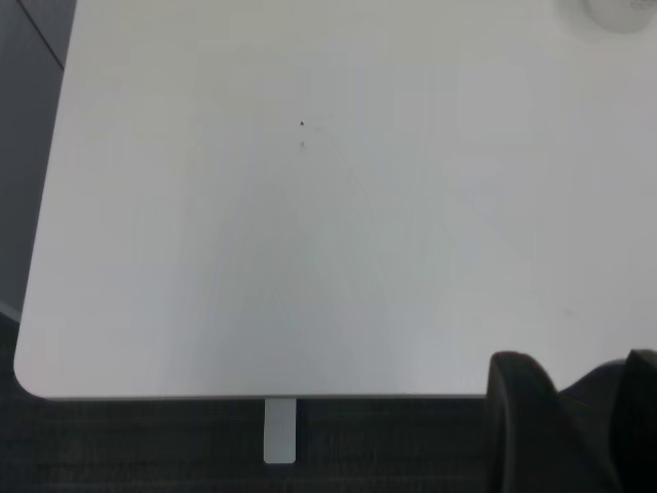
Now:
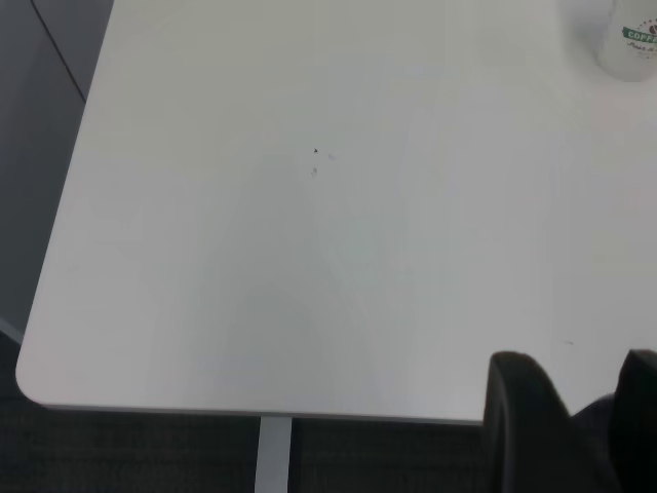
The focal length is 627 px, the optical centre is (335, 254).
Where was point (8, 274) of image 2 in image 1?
[1, 258]
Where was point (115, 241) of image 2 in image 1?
[104, 230]
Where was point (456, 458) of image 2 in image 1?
[459, 411]
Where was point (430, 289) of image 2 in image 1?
[427, 262]
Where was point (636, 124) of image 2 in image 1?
[633, 78]
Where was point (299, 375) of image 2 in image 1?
[299, 357]
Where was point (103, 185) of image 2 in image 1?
[86, 171]
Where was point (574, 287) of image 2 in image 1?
[573, 253]
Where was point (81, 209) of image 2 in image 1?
[66, 197]
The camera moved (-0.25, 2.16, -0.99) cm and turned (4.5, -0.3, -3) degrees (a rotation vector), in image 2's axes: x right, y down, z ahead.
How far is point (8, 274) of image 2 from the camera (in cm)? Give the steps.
Match in image 1: (1, 258)
Lens distortion: small
Without the rotation = (1, 258) rotated by (-4.5, 0.3, 3) degrees = (3, 290)
Parallax in y = 290 − 274 = 16 px
Pixels from centre = 290 − 254 = 36 px
Depth = (focal length × move down − pixels from centre × move ahead) ÷ parallax = (627 × 2.16 − 36 × (-0.99)) ÷ 16 = (1354.32 − (-35.64)) ÷ 16 = 1389.96 ÷ 16 = 86.9 cm
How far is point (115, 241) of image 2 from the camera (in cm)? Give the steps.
Match in image 1: (104, 230)
Lens distortion: small
Without the rotation = (104, 230) rotated by (-4.5, 0.3, 3) degrees = (108, 267)
Parallax in y = 267 − 241 = 26 px
Pixels from centre = 267 − 254 = 13 px
Depth = (focal length × move down − pixels from centre × move ahead) ÷ parallax = (627 × 2.16 − 13 × (-0.99)) ÷ 26 = (1354.32 − (-12.87)) ÷ 26 = 1367.19 ÷ 26 = 52.6 cm
